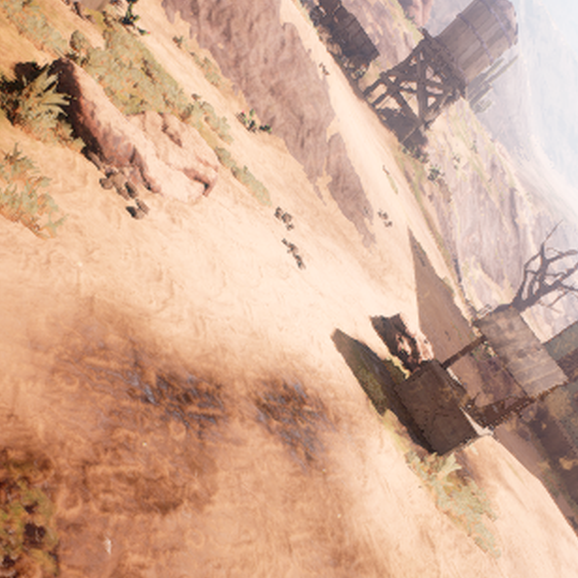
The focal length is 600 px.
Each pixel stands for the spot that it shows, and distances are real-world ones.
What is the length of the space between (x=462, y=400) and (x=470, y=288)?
31.9m

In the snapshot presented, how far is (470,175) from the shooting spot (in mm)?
44062

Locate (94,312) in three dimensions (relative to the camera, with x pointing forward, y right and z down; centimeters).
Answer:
(489, -156, 22)

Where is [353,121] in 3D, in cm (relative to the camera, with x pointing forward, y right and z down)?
(2102, 210, -515)

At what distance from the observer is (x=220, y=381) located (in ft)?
18.9

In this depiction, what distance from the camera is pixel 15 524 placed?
115 inches

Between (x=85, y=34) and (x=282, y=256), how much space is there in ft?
14.2

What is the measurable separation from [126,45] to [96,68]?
322 centimetres

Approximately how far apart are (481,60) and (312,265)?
2103cm

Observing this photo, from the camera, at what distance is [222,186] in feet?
34.1

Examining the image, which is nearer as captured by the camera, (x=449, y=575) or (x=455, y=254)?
(x=449, y=575)

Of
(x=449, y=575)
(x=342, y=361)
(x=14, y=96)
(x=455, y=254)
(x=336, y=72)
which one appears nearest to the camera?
(x=14, y=96)

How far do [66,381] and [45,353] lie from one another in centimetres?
24

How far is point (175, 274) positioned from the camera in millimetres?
6585

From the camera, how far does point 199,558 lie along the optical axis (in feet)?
12.5

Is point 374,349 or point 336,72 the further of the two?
point 336,72

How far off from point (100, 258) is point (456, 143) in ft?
137

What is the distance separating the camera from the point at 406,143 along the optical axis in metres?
34.0

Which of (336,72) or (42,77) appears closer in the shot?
(42,77)

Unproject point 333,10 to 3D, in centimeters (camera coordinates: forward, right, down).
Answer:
(2748, 180, -1093)

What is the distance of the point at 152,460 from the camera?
13.6 feet

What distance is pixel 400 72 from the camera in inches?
1180

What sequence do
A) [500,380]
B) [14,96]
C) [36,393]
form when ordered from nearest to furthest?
1. [36,393]
2. [14,96]
3. [500,380]
